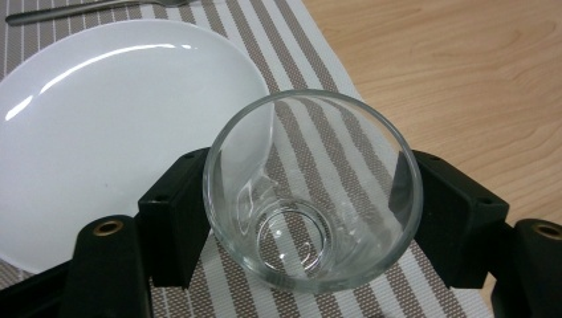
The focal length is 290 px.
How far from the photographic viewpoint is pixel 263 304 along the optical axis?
0.541 ft

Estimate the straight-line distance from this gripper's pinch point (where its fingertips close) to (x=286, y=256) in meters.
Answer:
0.077

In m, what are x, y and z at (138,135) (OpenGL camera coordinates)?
(-0.102, 0.017, -0.206)

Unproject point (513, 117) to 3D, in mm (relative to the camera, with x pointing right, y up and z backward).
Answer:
(188, 34, -231)

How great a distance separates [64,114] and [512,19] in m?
0.410

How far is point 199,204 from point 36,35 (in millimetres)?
289

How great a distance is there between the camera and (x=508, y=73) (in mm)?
252

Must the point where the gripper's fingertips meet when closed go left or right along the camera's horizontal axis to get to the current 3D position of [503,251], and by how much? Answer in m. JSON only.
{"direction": "right", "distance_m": 0.044}

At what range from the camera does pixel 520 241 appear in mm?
63

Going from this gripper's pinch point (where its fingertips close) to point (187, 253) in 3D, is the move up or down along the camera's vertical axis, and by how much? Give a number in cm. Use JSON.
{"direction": "down", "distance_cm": 1.8}

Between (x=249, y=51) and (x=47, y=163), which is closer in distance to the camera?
(x=47, y=163)

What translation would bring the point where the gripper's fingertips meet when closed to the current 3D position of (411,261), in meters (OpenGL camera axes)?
(0.072, -0.056, -0.065)

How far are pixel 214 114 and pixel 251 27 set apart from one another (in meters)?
0.105

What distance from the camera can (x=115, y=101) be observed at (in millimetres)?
218

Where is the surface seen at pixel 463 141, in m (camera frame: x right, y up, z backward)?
(0.140, 0.014, -0.220)

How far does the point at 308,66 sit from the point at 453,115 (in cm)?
12.5

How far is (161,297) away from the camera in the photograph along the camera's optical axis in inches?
6.47

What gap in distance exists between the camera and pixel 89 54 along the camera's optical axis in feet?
0.760

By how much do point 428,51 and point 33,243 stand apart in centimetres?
32.7

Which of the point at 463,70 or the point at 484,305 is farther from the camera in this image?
the point at 463,70

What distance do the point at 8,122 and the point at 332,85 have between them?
23.9 cm

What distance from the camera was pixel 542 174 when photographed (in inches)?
8.25

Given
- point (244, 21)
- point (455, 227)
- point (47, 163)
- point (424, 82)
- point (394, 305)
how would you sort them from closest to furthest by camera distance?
point (455, 227), point (394, 305), point (47, 163), point (424, 82), point (244, 21)

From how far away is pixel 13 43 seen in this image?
0.826ft

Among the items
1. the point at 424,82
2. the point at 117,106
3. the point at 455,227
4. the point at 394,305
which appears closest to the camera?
the point at 455,227

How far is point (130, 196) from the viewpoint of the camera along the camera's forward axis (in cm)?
18.5

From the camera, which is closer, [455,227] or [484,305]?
[455,227]
